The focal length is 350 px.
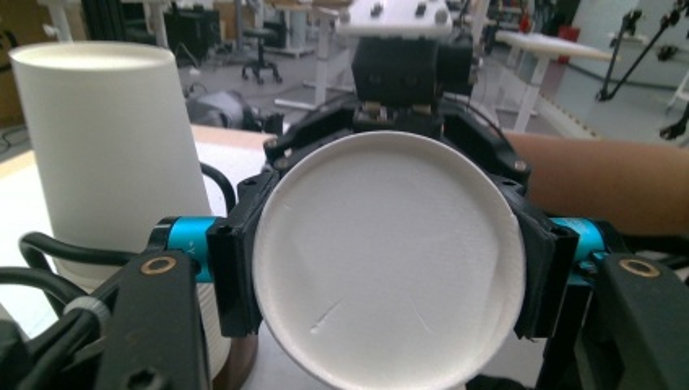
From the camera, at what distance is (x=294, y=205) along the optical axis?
0.09m

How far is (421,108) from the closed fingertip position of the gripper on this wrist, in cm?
9.7

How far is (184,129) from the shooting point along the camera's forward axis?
15.7 centimetres

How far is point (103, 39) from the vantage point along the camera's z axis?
1.15m

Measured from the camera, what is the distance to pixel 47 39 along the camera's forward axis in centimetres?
203.9

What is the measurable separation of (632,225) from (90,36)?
1.48m

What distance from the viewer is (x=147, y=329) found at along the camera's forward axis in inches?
2.15

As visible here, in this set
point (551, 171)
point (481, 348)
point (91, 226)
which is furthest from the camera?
point (551, 171)

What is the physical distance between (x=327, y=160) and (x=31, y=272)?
0.12 m

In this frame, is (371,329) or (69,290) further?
(69,290)

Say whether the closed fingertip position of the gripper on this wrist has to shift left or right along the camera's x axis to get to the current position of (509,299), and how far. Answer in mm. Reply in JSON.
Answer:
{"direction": "right", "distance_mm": 29}

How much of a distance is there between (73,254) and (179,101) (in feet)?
0.25

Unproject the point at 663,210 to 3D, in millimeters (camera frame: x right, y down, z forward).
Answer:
(283, 14, 310)

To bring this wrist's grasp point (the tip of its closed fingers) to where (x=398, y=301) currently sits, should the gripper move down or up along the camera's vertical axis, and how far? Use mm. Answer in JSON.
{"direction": "down", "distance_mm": 18}

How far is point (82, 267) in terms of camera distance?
0.488ft

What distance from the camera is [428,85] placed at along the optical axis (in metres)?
0.17

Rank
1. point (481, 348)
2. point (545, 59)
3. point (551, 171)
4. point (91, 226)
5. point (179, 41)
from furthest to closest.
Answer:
point (179, 41), point (545, 59), point (551, 171), point (91, 226), point (481, 348)

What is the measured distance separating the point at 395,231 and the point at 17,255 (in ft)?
1.25

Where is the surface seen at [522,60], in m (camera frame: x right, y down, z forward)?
(1.556, -1.172, 3.071)

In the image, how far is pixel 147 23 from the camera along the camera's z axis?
2.36m

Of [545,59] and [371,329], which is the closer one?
[371,329]

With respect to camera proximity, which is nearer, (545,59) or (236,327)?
(236,327)

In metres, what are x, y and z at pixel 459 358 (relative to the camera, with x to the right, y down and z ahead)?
(0.026, 0.038, 0.081)

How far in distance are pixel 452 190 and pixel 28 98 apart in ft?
0.49

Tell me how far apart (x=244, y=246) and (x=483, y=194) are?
59 mm

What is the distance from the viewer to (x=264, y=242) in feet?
0.28

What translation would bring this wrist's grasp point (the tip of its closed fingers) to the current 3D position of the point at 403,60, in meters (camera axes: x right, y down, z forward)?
(0.018, -0.071, 0.054)
